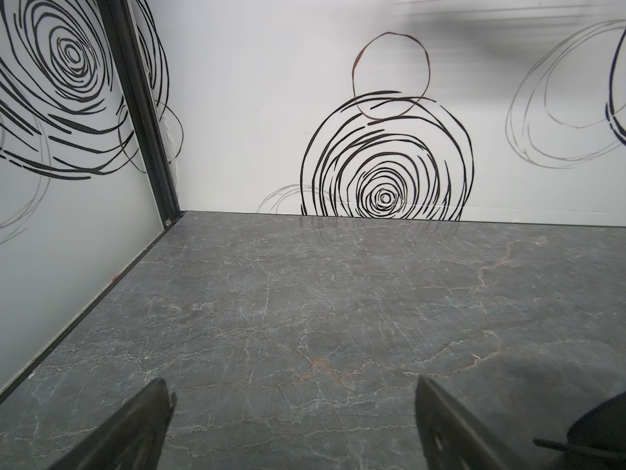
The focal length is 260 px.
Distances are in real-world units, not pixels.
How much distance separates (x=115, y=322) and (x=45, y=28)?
0.336 metres

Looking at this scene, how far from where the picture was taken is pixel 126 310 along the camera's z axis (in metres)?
0.286

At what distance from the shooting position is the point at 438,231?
45.3 centimetres

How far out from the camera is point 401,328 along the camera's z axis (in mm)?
281

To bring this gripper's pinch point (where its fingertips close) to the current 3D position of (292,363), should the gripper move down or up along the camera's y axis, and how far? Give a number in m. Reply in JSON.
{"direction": "down", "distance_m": 0.060}

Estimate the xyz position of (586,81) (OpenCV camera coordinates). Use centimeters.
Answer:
(40.7, -21.4, 42.8)

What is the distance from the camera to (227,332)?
267mm

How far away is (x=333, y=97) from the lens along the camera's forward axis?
0.452 meters

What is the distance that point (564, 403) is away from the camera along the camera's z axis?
22.7 centimetres

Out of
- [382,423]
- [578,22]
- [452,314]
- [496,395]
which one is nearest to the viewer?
[382,423]

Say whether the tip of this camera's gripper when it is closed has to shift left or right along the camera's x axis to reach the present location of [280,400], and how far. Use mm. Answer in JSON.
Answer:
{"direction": "left", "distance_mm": 20}

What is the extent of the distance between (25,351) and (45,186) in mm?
178

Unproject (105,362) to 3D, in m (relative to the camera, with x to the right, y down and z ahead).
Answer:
(-0.198, 0.113, 0.232)

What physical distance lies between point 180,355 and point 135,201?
1.035 ft

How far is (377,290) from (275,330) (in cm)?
13.4

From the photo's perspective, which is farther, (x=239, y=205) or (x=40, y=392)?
(x=239, y=205)

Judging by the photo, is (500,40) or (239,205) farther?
(239,205)

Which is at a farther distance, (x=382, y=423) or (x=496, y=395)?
(x=496, y=395)

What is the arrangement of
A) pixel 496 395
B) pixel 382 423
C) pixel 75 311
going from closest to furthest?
pixel 382 423
pixel 496 395
pixel 75 311

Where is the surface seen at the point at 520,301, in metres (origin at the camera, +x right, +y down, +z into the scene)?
(0.239, 0.073, 0.322)

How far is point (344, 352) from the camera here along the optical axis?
0.255 m

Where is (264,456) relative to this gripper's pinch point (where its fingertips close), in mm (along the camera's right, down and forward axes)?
(-27, 95, 89)

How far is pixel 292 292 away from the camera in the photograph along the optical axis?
321 mm

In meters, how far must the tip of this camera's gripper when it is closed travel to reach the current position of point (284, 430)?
0.136

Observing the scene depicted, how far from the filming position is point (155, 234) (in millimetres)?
489

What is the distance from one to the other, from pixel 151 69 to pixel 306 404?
540 millimetres

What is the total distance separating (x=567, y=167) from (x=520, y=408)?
17.39 inches
